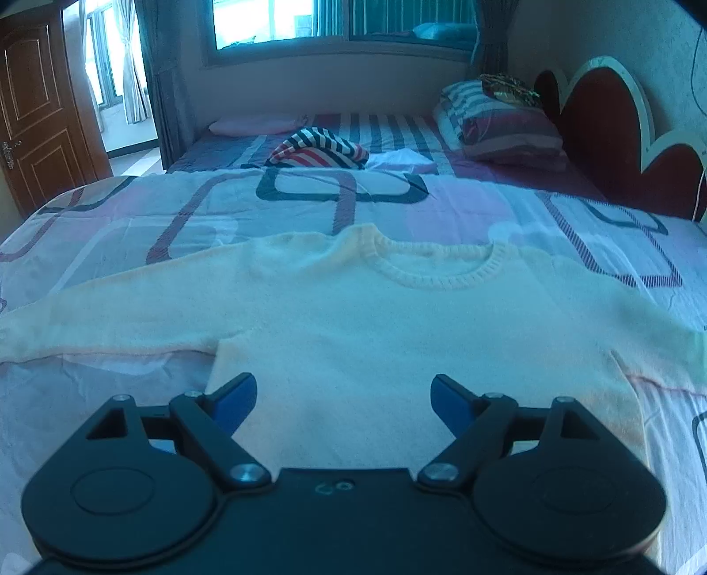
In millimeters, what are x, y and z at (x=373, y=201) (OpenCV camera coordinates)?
(38, -137, 442)

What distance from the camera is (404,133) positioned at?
1454 mm

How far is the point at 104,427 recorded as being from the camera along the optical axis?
0.07 m

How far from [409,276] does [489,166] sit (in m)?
1.14

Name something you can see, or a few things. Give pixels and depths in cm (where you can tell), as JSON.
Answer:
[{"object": "small cream knit sweater", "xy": [376, 327], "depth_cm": 28.4}, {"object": "striped garment", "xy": [318, 151], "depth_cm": 90.2}, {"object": "red headboard", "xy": [610, 133]}, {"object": "white folded cloth", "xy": [402, 162], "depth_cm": 110.0}, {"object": "patterned bedspread", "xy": [132, 212], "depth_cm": 44.4}, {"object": "wooden door", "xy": [35, 115]}]

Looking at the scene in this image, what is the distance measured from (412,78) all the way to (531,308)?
1.84 m

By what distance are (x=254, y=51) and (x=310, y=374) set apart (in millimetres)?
2041

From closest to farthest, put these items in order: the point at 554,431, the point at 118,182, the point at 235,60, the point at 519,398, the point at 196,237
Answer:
1. the point at 554,431
2. the point at 519,398
3. the point at 196,237
4. the point at 118,182
5. the point at 235,60

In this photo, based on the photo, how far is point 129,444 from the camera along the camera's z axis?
0.06 metres

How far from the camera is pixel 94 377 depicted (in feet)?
0.78

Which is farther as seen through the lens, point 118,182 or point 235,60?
point 235,60

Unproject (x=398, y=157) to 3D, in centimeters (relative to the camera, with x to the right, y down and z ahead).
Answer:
(19.5, -52.8, 113.1)

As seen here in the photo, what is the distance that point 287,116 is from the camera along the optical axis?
5.465 ft

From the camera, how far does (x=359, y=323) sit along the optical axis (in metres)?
0.29

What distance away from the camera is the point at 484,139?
1.18m

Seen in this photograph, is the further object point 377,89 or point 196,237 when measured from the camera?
point 377,89

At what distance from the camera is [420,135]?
144.8 centimetres

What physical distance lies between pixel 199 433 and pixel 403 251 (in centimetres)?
31.8
